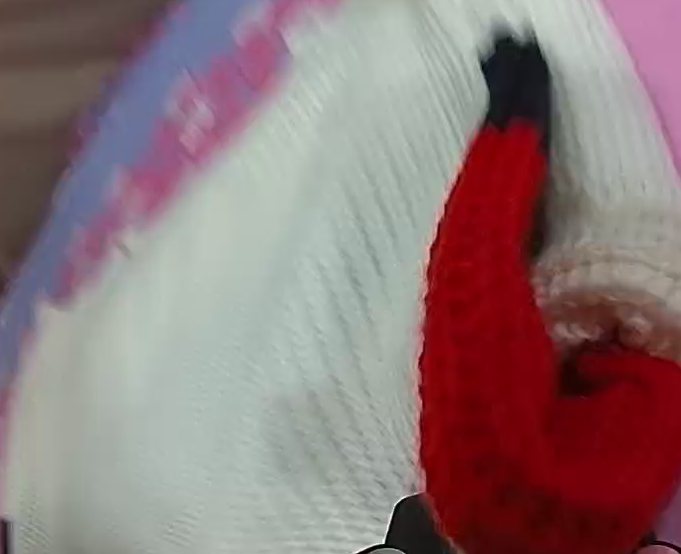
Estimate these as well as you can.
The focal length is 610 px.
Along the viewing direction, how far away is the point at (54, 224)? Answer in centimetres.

Maybe 63.2 centimetres.

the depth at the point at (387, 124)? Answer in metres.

It's 0.225 metres away.

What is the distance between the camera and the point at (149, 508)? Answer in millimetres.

Maybe 290 millimetres.

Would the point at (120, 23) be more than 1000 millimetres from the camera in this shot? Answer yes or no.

no

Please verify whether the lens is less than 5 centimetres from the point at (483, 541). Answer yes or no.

no

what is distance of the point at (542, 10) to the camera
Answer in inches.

Roughly 7.0 inches from the viewpoint.

